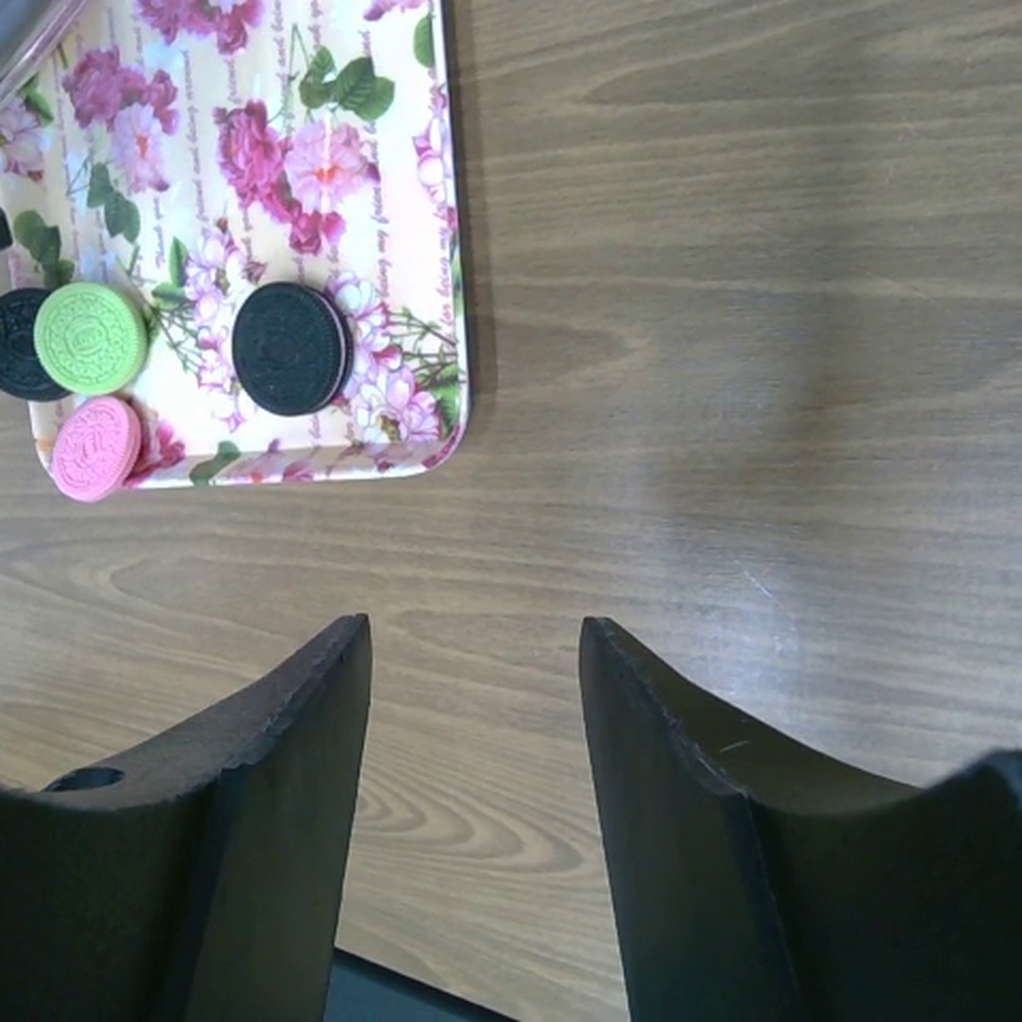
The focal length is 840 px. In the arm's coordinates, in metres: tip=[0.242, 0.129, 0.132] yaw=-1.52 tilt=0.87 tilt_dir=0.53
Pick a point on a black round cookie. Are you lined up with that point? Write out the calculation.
Black round cookie: at (292, 356)
Spot straight below the gripper: (660, 521)
Error right in the picture: about -0.124 m
Error up in the picture: about 0.051 m
Picture right, in the arm's axes = (cos(yaw), sin(yaw)) = (cos(-1.52), sin(-1.52)) = (0.051, -0.999)
Picture up, in the arm's axes = (-sin(yaw), cos(yaw)) = (0.999, 0.051)
Move = error right * picture right + error up * picture up = -0.124 * (0.051, -0.999) + 0.051 * (0.999, 0.051) = (0.045, 0.126) m
New position = tip + move = (0.242, 0.129) + (0.045, 0.126) = (0.287, 0.255) m
Length of the move = sqrt(0.045^2 + 0.126^2) = 0.134 m
Lined up (within 0.02 m)? 0.134 >= 0.02, so no
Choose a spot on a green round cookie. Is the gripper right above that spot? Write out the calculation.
Green round cookie: at (90, 331)
Spot straight below the gripper: (660, 521)
Error right in the picture: about -0.223 m
Error up in the picture: about 0.064 m
Picture right, in the arm's axes = (cos(yaw), sin(yaw)) = (cos(-1.52), sin(-1.52)) = (0.051, -0.999)
Picture up, in the arm's axes = (-sin(yaw), cos(yaw)) = (0.999, 0.051)
Move = error right * picture right + error up * picture up = -0.223 * (0.051, -0.999) + 0.064 * (0.999, 0.051) = (0.053, 0.226) m
New position = tip + move = (0.242, 0.129) + (0.053, 0.226) = (0.295, 0.355) m
Length of the move = sqrt(0.053^2 + 0.226^2) = 0.232 m
Lined up (within 0.02 m)? 0.232 >= 0.02, so no
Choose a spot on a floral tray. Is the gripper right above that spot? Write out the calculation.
Floral tray: at (203, 150)
Spot straight below the gripper: (660, 521)
Error right in the picture: about -0.171 m
Error up in the picture: about 0.129 m
Picture right, in the arm's axes = (cos(yaw), sin(yaw)) = (cos(-1.52), sin(-1.52)) = (0.051, -0.999)
Picture up, in the arm's axes = (-sin(yaw), cos(yaw)) = (0.999, 0.051)
Move = error right * picture right + error up * picture up = -0.171 * (0.051, -0.999) + 0.129 * (0.999, 0.051) = (0.120, 0.177) m
New position = tip + move = (0.242, 0.129) + (0.120, 0.177) = (0.362, 0.306) m
Length of the move = sqrt(0.120^2 + 0.177^2) = 0.214 m
Lined up (within 0.02 m)? 0.214 >= 0.02, so no
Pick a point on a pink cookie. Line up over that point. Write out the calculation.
Pink cookie: at (99, 437)
Spot straight below the gripper: (660, 521)
Error right in the picture: about -0.225 m
Error up in the picture: about 0.022 m
Picture right, in the arm's axes = (cos(yaw), sin(yaw)) = (cos(-1.52), sin(-1.52)) = (0.051, -0.999)
Picture up, in the arm's axes = (-sin(yaw), cos(yaw)) = (0.999, 0.051)
Move = error right * picture right + error up * picture up = -0.225 * (0.051, -0.999) + 0.022 * (0.999, 0.051) = (0.011, 0.226) m
New position = tip + move = (0.242, 0.129) + (0.011, 0.226) = (0.253, 0.355) m
Length of the move = sqrt(0.011^2 + 0.226^2) = 0.226 m
Lined up before moving (within 0.02 m)? 0.226 >= 0.02, so no
